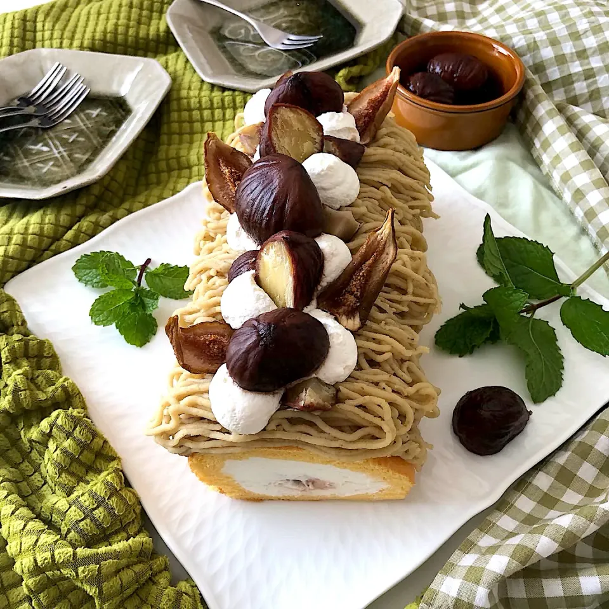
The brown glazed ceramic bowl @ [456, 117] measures 7.3 centimetres across.
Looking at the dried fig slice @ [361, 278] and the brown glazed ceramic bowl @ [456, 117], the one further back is the brown glazed ceramic bowl.
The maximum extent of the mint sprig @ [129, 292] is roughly 6.0 centimetres.
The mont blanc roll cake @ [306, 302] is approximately 10.3 centimetres in width.
